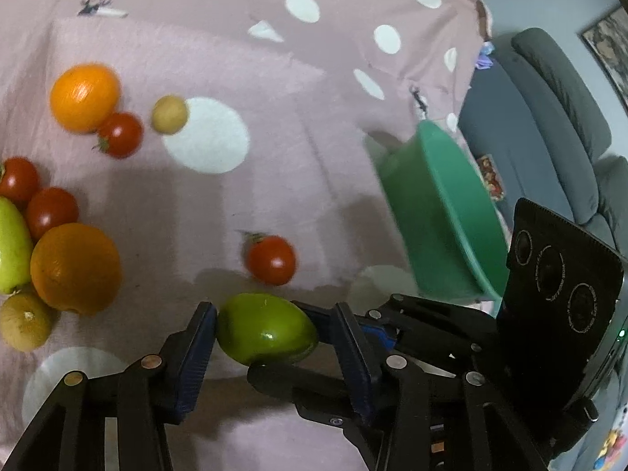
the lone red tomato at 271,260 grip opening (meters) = 0.029
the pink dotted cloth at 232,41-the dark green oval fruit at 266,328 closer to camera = dark green oval fruit
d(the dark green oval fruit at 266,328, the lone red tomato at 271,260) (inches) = 2.2
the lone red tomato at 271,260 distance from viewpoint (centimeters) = 15.4
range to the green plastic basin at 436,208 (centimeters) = 18.3
